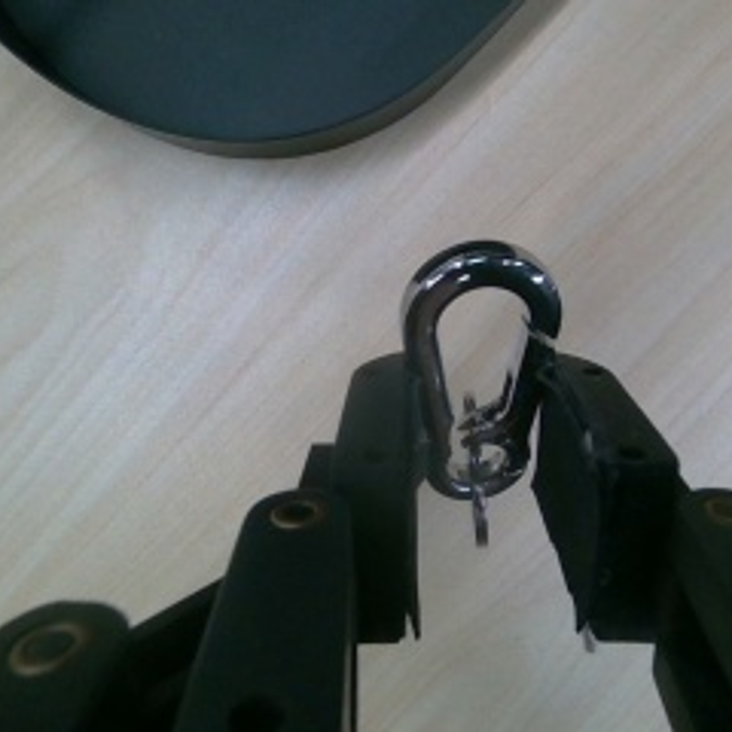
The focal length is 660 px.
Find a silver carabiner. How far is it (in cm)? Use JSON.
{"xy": [480, 449], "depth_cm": 11.0}
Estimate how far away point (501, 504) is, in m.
0.20
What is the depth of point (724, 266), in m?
0.19
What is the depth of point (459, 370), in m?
0.19
